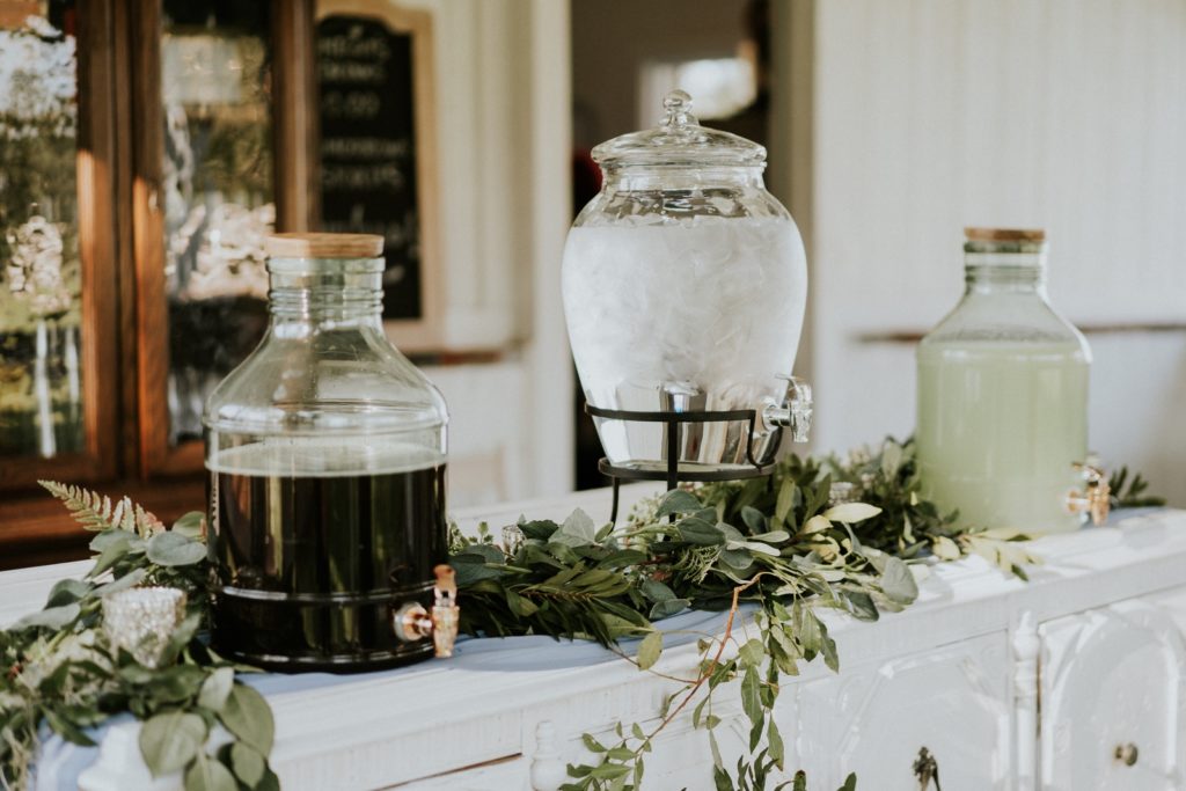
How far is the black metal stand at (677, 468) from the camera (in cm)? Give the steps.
Endpoints: (598, 468), (782, 428)
Real span ≈ 17.9 cm
Span in pixels = √((782 − 598)² + (468 − 428)²) = 188 px
Focal length ≈ 1280 px
Depth = focal length × real span / span in pixels = 1280 × 17.9 / 188 = 121.9 cm
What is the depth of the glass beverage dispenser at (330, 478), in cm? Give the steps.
Endpoints: (319, 233), (335, 671)
Real span ≈ 31.8 cm
Span in pixels = √((335 − 319)² + (671 − 233)²) = 438 px
Depth = focal length × real span / span in pixels = 1280 × 31.8 / 438 = 92.9 cm
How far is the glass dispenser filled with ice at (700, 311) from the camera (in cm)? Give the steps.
Endpoints: (672, 92), (685, 479)
Real span ≈ 36.5 cm
Span in pixels = √((685 − 672)² + (479 − 92)²) = 387 px
Depth = focal length × real span / span in pixels = 1280 × 36.5 / 387 = 120.7 cm
